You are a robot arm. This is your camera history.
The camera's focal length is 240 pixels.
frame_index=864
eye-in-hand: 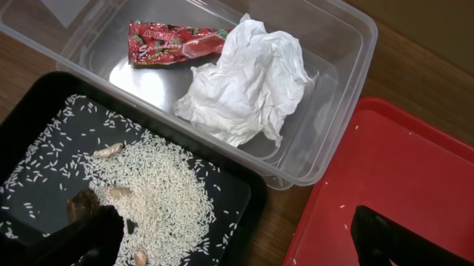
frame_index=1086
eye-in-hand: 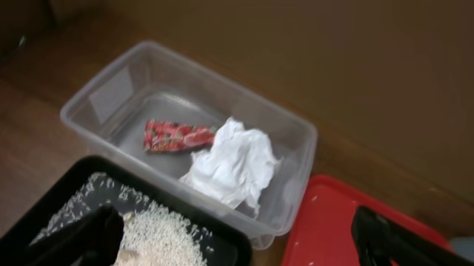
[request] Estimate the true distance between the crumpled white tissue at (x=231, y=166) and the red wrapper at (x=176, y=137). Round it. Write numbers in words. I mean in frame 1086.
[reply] eleven centimetres
